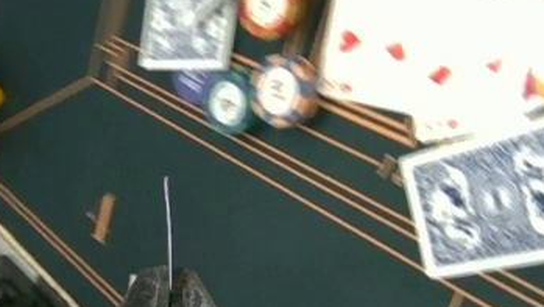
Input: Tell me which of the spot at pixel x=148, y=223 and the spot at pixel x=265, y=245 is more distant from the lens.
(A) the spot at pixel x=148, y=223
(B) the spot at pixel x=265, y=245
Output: (A)
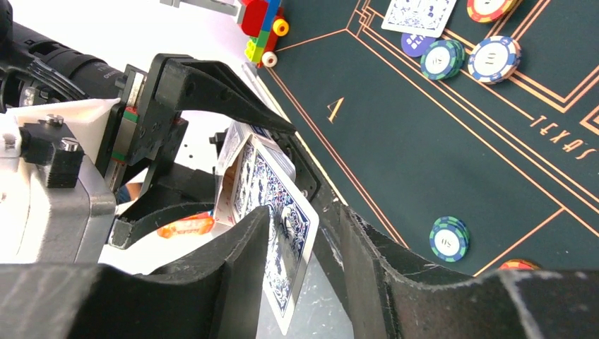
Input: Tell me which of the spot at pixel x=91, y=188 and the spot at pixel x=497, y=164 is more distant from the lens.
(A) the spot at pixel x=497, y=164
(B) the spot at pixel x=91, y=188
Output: (A)
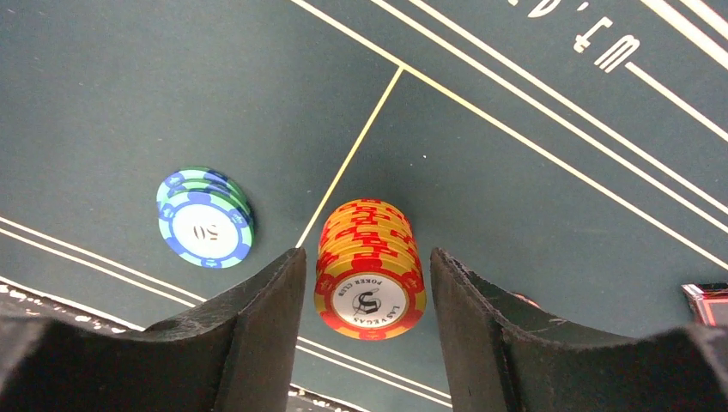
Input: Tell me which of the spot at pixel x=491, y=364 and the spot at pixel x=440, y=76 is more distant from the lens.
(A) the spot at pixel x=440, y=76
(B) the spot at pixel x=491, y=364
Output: (A)
